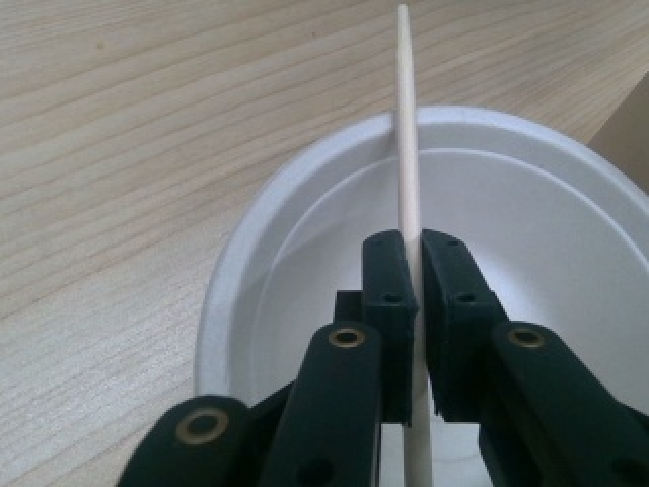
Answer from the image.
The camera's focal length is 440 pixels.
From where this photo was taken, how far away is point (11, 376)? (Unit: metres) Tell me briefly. Approximately 0.135 m.
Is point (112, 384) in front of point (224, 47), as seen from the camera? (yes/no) yes
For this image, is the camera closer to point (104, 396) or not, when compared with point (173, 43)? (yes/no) yes
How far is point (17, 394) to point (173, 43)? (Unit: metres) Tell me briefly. About 0.138 m.
